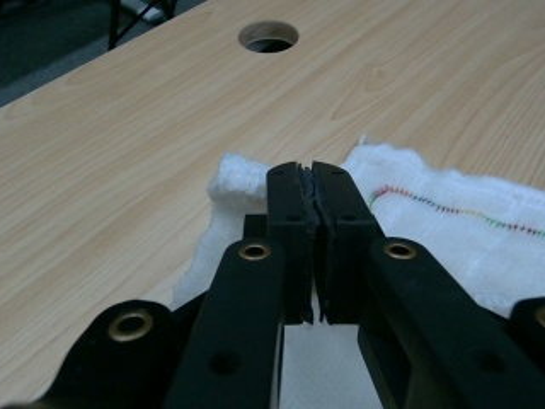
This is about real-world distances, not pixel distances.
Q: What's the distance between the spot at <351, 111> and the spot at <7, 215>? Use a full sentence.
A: As the crow flies, the spot at <351, 111> to the spot at <7, 215> is 8.4 in.
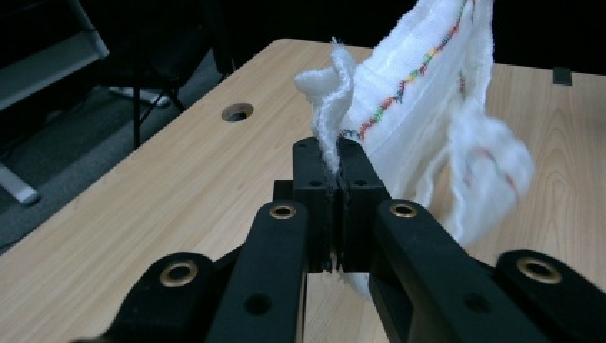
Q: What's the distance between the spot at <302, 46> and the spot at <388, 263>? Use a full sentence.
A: As the crow flies, the spot at <302, 46> to the spot at <388, 263> is 23.3 in.
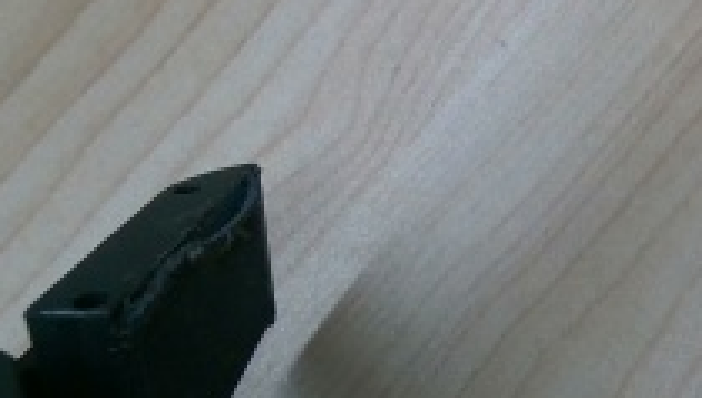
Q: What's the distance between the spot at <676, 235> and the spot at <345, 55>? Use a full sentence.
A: As the crow flies, the spot at <676, 235> to the spot at <345, 55> is 2.5 in.
